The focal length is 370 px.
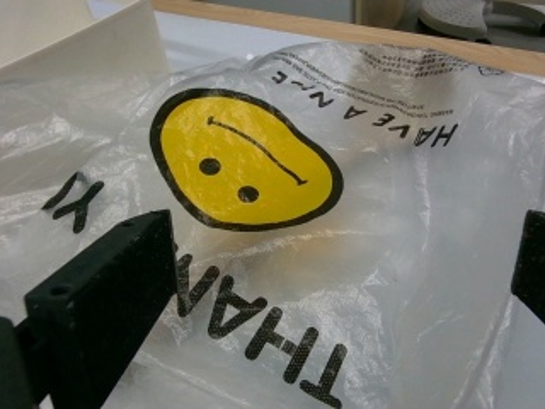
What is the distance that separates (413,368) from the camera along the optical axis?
16.9cm

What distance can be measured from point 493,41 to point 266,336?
1.918 m

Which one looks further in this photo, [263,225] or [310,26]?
[310,26]

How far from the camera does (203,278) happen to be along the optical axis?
219 millimetres

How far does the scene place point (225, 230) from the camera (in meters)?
0.229

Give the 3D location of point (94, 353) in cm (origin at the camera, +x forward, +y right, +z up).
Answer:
(6.7, -3.1, -2.6)

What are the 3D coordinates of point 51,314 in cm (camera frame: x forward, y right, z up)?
(6.3, -3.5, -1.8)

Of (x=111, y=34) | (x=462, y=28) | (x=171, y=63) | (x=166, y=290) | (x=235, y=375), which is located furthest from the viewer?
(x=462, y=28)

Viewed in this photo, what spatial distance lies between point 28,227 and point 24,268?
27mm

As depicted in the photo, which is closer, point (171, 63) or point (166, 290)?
point (166, 290)

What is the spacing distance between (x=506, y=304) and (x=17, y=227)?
11.53 inches

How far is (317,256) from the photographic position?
0.221 meters

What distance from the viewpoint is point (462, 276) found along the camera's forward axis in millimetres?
196

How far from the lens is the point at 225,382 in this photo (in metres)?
0.181

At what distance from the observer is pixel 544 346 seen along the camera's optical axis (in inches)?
6.53

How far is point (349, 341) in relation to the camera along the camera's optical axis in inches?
7.23

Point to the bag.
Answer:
(288, 212)

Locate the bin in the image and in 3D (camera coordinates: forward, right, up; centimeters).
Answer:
[48,33], at (42.1, -24.0, 18.5)

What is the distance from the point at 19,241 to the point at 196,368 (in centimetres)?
14.6
